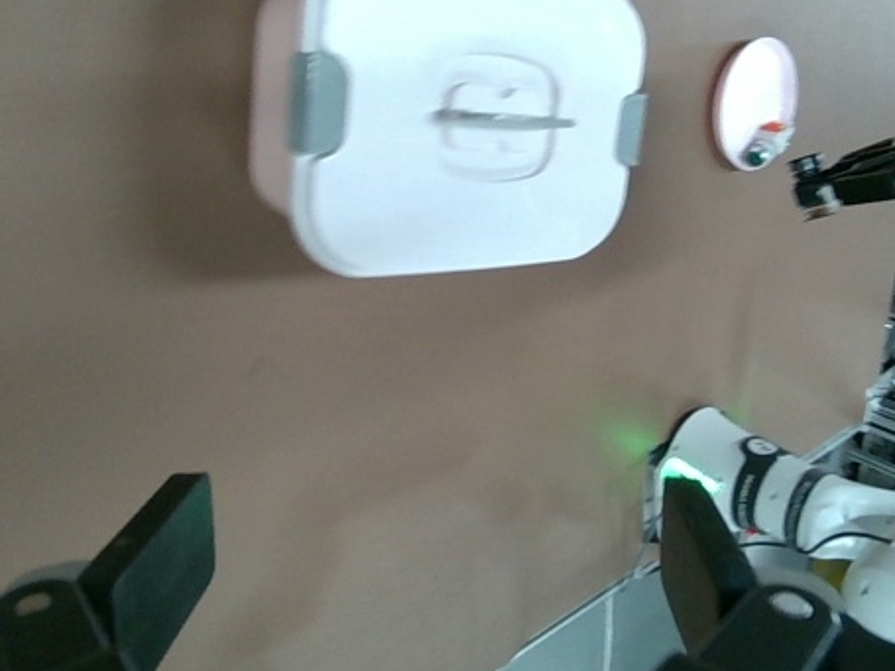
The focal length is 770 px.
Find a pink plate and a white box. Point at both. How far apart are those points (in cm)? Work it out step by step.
Pink plate: at (756, 103), depth ≈ 106.7 cm
White box: at (461, 103), depth ≈ 56.4 cm
Gap in the image plane ≈ 40.7 cm
Depth gap = 106.7 - 56.4 = 50.3 cm
Straight-line distance = sqrt(gap in the image plane^2 + depth gap^2) = sqrt(40.7^2 + 50.3^2) = 64.7 cm
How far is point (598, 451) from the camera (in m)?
1.017
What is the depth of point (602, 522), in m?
1.058
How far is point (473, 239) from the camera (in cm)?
59.9
